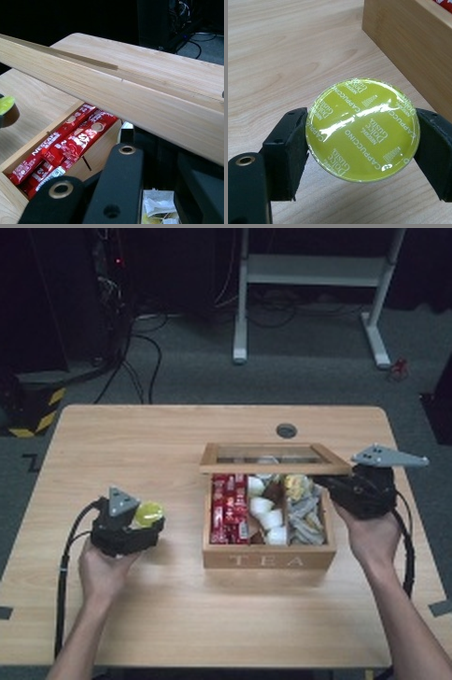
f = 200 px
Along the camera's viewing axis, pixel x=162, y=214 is 18.2 centimeters out.
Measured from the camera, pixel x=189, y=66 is 43.8 centimeters away.
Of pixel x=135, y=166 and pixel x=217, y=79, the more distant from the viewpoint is pixel x=217, y=79.
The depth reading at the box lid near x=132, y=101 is 7.1 centimeters.
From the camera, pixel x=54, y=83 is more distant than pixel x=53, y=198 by 3.8 centimeters.
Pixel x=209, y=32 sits 179.4 centimeters from the camera.
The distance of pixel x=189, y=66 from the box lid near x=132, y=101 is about 41.5 centimeters.
